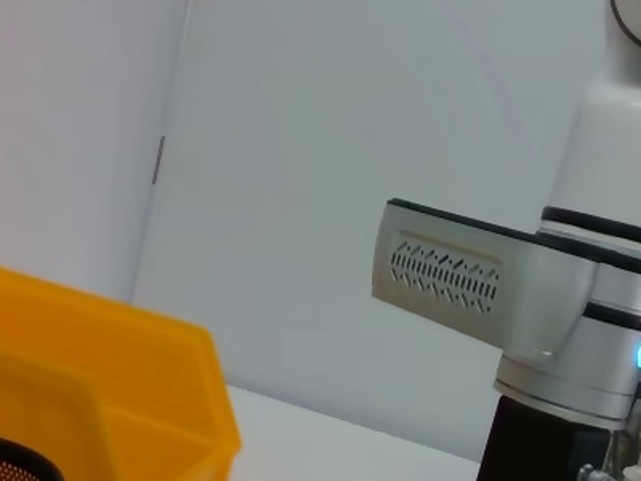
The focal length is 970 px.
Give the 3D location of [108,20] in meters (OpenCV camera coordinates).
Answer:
(-0.160, -0.166, 0.737)

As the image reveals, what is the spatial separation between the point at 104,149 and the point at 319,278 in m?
0.219

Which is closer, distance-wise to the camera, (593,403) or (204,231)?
(593,403)

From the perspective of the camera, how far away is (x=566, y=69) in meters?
0.807

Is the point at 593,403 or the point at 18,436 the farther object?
the point at 18,436

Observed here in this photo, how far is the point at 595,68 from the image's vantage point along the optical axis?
803 millimetres

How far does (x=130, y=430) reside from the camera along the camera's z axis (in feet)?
1.866

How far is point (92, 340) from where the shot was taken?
1.880 ft

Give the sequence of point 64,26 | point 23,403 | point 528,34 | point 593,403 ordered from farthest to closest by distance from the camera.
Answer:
point 528,34 → point 64,26 → point 23,403 → point 593,403

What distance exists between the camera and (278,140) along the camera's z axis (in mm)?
864

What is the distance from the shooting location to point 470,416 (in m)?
0.849

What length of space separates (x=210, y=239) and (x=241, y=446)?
1.145ft

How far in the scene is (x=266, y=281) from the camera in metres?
0.879

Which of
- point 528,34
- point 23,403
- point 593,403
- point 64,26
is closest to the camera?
point 593,403

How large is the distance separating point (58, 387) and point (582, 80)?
20.95 inches

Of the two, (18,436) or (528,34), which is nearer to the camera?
(18,436)

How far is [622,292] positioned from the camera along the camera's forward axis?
388 millimetres

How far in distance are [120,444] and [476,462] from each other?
363 millimetres

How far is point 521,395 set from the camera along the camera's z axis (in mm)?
401

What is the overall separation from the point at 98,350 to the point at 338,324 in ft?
1.084

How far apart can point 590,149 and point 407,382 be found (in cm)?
48.2

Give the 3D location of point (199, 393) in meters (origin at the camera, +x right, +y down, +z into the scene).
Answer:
(-0.070, 0.089, 0.560)

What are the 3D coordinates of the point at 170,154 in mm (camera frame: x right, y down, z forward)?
(-136, -78, 887)
